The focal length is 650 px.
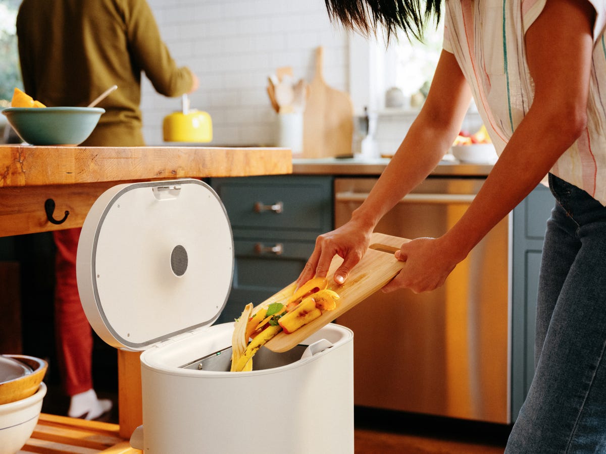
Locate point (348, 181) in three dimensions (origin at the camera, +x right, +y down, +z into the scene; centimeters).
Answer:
(15, -15, 205)

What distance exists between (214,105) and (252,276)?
1119mm

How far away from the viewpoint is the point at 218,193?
224 centimetres

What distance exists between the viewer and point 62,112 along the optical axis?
41.4 inches

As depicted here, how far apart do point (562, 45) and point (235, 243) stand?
5.28ft

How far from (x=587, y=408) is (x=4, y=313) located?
2197mm

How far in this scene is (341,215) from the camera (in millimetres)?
2061

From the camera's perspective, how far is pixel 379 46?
2678 mm

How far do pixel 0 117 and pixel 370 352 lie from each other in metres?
2.07

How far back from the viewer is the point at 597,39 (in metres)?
0.76

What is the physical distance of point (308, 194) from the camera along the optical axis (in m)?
2.12

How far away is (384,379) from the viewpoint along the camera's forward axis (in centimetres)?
204

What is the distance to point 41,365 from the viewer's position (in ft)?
3.75

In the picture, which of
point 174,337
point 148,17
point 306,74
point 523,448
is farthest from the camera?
point 306,74

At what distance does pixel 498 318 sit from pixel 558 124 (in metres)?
1.23

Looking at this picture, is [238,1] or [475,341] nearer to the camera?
[475,341]

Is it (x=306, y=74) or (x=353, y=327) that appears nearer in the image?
(x=353, y=327)

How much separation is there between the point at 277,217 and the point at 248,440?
136 cm

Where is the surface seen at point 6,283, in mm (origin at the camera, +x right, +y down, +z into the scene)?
(-1110, 211, 2418)

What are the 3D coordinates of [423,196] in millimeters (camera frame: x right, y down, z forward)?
(361, -91, 1931)

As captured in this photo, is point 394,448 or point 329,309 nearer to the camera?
point 329,309

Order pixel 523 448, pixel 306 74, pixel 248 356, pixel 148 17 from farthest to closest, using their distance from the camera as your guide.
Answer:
1. pixel 306 74
2. pixel 148 17
3. pixel 248 356
4. pixel 523 448

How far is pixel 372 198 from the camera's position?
3.62 ft
